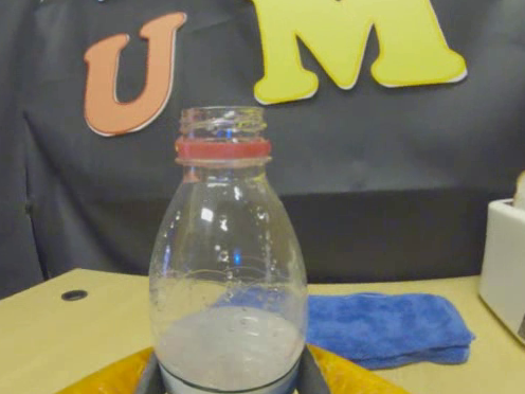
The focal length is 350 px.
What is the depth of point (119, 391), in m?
0.10
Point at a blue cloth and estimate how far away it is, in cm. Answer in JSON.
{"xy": [377, 328], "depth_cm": 36.8}
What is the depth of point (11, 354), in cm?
39.9
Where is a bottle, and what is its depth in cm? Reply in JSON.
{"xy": [227, 263], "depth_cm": 10.4}
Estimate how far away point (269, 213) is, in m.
0.11
